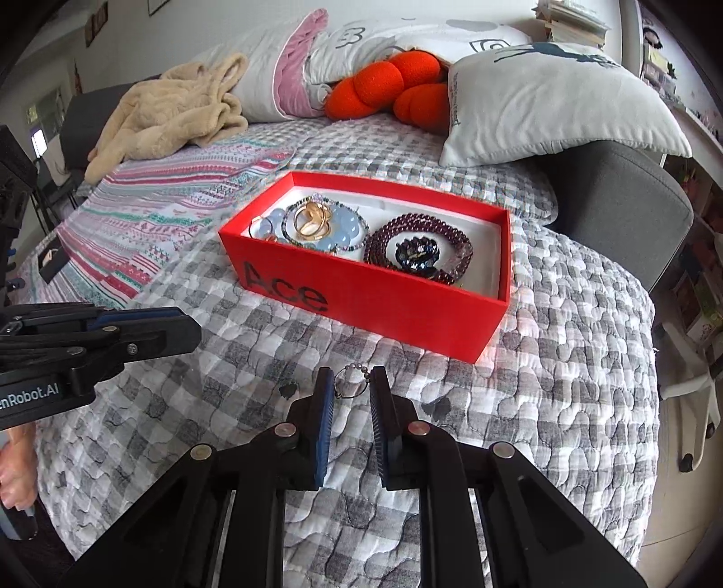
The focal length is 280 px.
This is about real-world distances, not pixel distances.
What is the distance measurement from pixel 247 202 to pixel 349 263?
23.7cm

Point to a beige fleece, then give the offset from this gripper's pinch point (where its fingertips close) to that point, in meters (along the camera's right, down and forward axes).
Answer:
(172,117), offset (-0.630, -0.690, 0.512)

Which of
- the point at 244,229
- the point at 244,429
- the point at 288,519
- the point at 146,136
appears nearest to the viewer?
the point at 288,519

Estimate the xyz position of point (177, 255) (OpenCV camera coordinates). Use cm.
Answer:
(-19.3, -5.5, 25.7)

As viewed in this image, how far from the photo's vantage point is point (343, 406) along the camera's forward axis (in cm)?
14.8

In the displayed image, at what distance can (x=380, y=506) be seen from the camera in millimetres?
110

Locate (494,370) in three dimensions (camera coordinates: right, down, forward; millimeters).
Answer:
(88, 41, 156)

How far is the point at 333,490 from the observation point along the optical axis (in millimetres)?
117

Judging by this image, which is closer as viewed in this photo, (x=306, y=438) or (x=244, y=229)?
(x=306, y=438)

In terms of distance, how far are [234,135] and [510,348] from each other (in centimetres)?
90.0

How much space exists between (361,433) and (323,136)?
0.56 meters

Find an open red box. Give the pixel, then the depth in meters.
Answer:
(406, 312), 0.150 meters

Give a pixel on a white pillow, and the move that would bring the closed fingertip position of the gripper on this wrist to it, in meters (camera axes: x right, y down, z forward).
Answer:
[550, 105], offset (0.249, -0.290, 0.084)

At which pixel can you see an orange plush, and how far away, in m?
(397, 90), 0.520 m

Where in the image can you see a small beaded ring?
[350, 381]

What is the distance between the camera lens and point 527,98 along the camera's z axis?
0.23 meters

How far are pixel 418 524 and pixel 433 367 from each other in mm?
92

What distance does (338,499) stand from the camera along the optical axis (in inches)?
4.49

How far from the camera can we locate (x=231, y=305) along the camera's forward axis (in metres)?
0.20

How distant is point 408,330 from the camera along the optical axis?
6.37 inches

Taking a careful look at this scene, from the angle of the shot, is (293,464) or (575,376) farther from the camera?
(575,376)

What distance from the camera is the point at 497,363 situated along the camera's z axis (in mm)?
158
